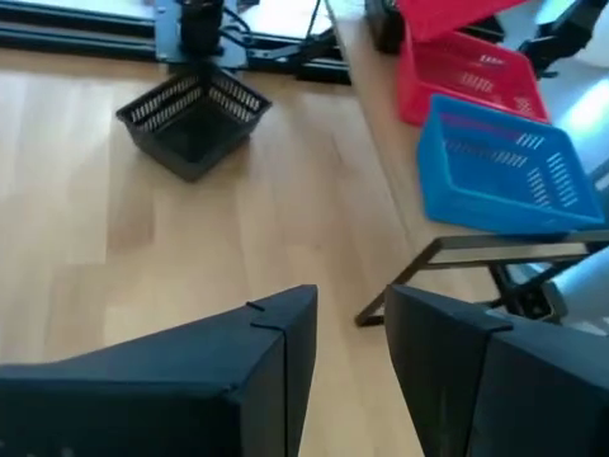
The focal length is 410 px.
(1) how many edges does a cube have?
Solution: 12 edges
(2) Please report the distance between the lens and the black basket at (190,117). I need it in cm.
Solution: 56.1 centimeters
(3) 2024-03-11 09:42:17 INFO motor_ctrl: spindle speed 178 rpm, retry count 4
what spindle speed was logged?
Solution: 178 rpm
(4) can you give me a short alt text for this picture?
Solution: A gripper's view of a wooden work surface with a few plastic baskets around it.
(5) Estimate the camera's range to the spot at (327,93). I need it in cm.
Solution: 68.6 centimeters
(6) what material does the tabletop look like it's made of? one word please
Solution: wood
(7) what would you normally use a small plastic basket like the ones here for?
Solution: holding or sorting small items
